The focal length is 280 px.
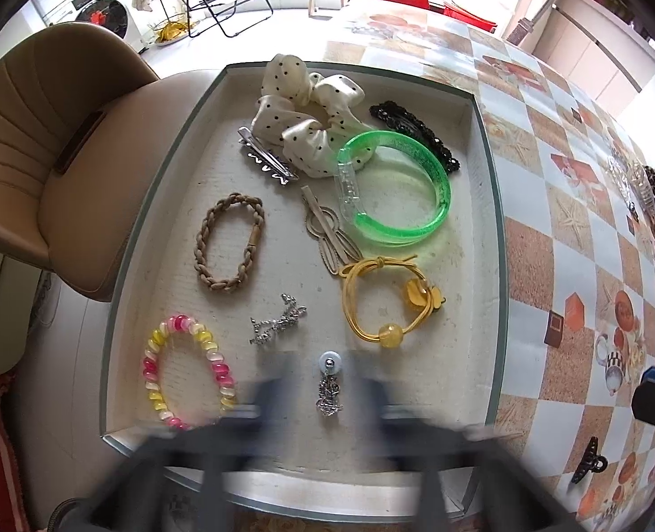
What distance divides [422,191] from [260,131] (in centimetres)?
11.7

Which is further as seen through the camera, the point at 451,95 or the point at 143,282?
the point at 451,95

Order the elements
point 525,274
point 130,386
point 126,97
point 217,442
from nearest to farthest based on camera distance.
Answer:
point 217,442 < point 130,386 < point 525,274 < point 126,97

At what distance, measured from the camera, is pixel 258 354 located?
5.64 inches

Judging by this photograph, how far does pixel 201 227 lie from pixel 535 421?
0.270 meters

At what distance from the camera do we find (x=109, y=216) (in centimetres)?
31.3

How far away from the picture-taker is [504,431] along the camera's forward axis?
13.0 centimetres

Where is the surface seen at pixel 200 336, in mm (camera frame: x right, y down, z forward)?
(-70, 38, 137)

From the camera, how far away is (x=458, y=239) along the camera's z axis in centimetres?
16.7

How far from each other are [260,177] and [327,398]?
144 mm

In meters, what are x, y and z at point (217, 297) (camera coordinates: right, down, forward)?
(-0.064, 0.018, 0.152)

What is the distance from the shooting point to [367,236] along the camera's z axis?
164mm

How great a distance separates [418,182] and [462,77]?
0.191m

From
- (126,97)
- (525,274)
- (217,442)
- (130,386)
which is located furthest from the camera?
(126,97)

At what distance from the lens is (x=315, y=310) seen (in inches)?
5.95

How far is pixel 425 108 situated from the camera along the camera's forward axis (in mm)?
194

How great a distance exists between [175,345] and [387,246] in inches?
5.58

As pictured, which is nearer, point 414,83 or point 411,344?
point 411,344

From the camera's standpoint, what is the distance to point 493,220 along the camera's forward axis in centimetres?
14.3

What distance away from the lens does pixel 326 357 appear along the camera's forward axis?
5.55 inches

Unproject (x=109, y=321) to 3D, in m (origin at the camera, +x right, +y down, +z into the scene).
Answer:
(-0.122, 0.028, 0.117)

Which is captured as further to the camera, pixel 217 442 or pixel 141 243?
pixel 141 243

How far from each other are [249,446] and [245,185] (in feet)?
0.516
